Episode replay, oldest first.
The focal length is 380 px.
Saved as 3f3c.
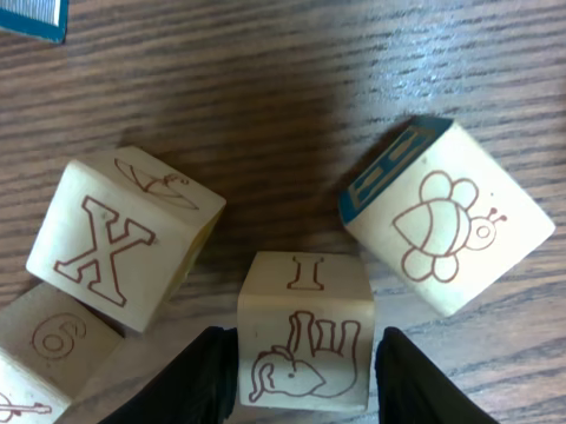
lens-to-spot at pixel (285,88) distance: 4.0 inches
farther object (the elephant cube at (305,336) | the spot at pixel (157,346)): The spot at pixel (157,346)
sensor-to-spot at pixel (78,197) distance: 3.2 inches
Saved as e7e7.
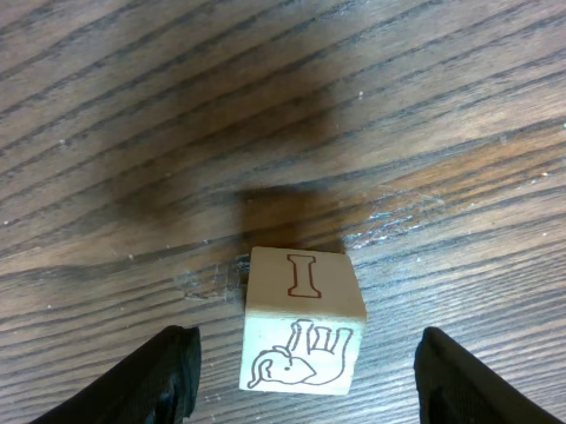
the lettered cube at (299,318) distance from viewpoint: 3.6 inches
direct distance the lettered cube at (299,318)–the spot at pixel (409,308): 2.2 inches
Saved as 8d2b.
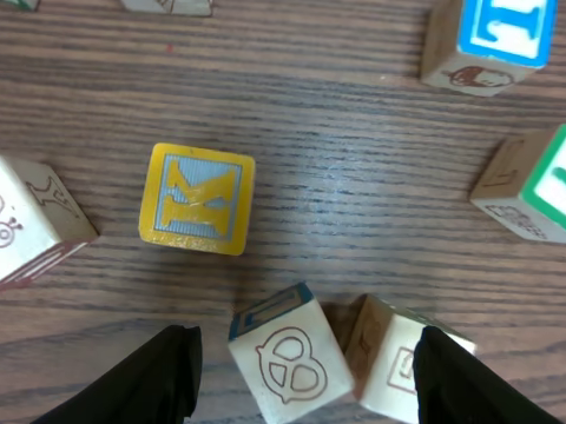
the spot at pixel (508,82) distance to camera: 5.2 inches
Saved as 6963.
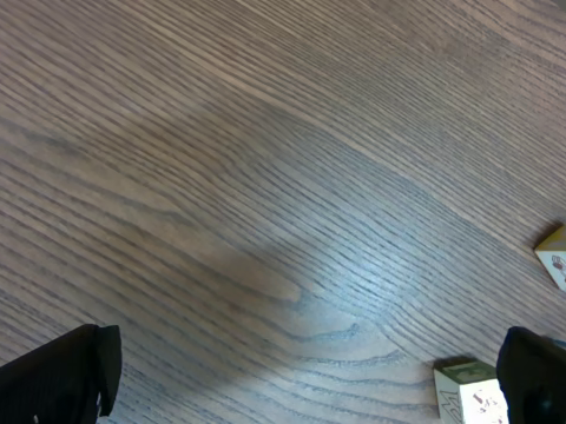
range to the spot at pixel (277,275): 8.6 inches
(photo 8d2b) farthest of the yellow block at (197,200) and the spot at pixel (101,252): The spot at pixel (101,252)
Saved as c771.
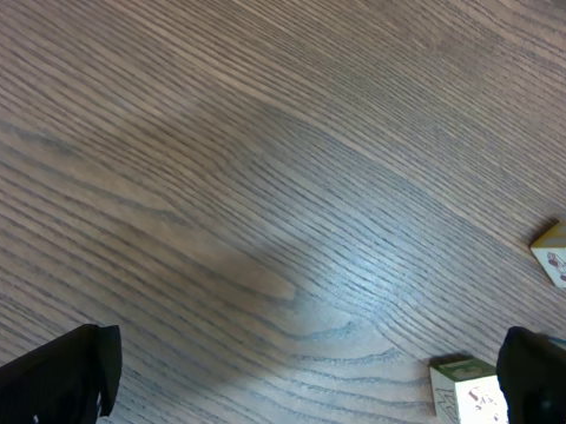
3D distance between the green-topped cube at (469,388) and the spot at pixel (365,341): 2.3 inches
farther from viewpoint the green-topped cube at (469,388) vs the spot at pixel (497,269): The spot at pixel (497,269)
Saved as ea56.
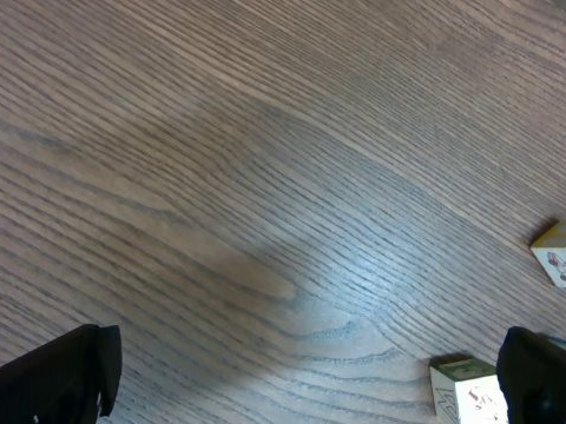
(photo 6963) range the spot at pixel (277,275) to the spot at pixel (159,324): 2.7 inches
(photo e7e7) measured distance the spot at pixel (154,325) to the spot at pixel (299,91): 3.6 inches
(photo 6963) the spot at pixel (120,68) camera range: 8.7 inches
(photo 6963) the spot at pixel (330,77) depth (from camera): 9.2 inches
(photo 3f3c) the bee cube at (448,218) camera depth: 3.0 inches
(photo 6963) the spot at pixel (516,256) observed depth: 9.2 inches
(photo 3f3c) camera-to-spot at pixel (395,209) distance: 3.0 inches
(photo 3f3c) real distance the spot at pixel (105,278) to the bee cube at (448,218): 2.9 inches
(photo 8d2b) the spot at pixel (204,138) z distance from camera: 5.6 inches
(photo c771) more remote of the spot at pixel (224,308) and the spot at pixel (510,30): The spot at pixel (510,30)
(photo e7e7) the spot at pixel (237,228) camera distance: 4.6 inches
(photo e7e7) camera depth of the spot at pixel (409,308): 5.1 inches
